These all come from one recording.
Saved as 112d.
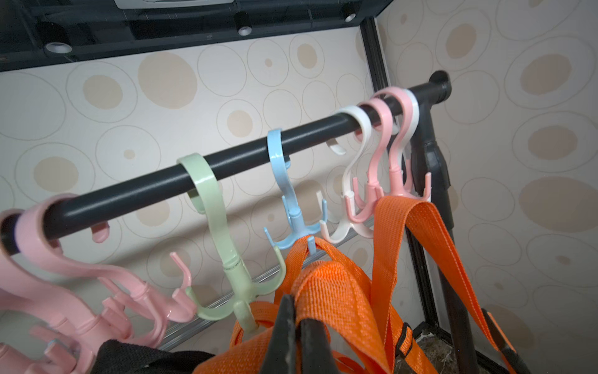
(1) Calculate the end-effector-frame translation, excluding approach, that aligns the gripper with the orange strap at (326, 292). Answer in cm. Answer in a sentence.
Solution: Getting the TCP in line with the orange strap at (326, 292) takes 1.3 cm to the right and 0.8 cm up.
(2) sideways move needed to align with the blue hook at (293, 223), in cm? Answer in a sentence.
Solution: Taken left-right from the claw, the blue hook at (293, 223) is located 0.3 cm to the left.
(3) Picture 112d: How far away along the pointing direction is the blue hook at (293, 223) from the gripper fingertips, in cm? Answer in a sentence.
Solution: The gripper's remaining advance to be level with the blue hook at (293, 223) is 9.4 cm.
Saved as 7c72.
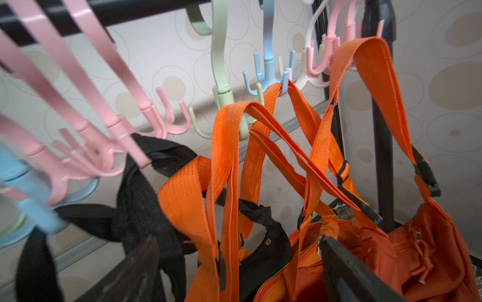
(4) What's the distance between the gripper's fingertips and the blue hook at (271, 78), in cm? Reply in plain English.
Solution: Distance from the fingertips to the blue hook at (271, 78): 16.0 cm.
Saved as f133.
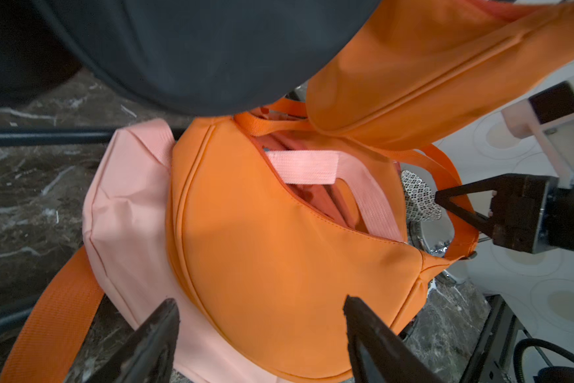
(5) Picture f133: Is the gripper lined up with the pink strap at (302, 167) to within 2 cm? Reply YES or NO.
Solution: NO
